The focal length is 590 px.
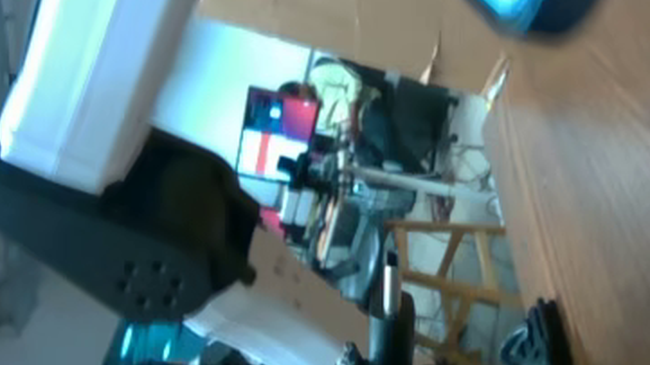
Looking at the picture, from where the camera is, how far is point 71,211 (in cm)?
29.5

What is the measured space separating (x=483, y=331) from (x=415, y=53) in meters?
1.77

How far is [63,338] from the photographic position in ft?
14.43

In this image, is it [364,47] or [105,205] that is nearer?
[105,205]

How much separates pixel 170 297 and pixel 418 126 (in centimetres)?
313.5

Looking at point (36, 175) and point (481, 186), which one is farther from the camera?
point (481, 186)

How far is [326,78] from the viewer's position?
3379 mm

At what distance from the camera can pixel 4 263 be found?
4221 millimetres

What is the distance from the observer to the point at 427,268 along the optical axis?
2653 millimetres

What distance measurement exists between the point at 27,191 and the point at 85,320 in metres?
4.61

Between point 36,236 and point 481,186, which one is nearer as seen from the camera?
point 36,236

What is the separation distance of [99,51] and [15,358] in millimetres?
4554

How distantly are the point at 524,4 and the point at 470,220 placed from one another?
9.053ft

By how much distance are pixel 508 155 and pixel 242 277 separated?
0.53 metres

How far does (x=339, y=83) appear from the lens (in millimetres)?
3388

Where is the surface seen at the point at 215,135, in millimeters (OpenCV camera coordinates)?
(-613, -270, 3478)

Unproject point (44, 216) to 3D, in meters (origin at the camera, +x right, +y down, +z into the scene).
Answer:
(-0.131, 0.016, 0.298)

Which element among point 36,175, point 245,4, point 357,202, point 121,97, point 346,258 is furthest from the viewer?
point 357,202

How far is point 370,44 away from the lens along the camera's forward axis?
0.82 meters

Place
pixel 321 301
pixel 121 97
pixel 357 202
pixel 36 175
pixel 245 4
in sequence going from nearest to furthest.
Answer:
pixel 121 97
pixel 36 175
pixel 321 301
pixel 245 4
pixel 357 202

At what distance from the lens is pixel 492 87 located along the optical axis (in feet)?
2.78

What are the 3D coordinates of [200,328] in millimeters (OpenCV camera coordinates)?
(-69, 83, 345)

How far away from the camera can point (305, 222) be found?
271.1 centimetres
